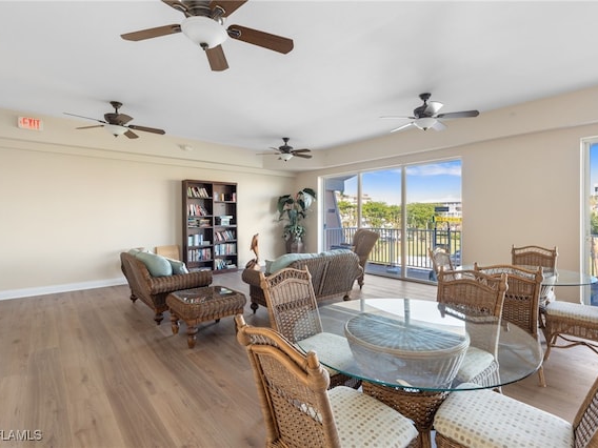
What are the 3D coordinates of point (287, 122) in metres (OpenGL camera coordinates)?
(-0.19, 1.76, -5.22)

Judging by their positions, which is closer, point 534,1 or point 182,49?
point 534,1

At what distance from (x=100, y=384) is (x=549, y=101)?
608 centimetres

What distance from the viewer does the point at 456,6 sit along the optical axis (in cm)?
228

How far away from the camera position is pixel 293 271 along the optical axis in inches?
87.6

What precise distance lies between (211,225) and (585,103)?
6.68 m

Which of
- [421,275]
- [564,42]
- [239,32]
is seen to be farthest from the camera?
[421,275]

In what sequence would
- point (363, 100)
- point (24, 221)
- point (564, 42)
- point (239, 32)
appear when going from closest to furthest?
point (239, 32)
point (564, 42)
point (363, 100)
point (24, 221)

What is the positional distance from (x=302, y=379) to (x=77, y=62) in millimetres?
3895

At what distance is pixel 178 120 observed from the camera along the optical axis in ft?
17.0

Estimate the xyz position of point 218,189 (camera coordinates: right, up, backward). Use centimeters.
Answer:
(-190, 81, -720)

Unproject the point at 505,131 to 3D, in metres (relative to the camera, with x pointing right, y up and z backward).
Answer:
(3.16, 1.41, -4.52)

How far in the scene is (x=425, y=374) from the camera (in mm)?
1336

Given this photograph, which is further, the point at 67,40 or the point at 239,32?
the point at 67,40

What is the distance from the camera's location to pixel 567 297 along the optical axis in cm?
419

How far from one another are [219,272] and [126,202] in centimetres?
238

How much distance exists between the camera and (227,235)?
7.24 metres

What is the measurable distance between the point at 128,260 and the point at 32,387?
1693mm

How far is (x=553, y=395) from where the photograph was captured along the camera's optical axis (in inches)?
84.8

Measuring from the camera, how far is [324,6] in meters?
2.31

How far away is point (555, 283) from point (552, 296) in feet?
1.47

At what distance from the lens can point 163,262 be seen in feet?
12.2
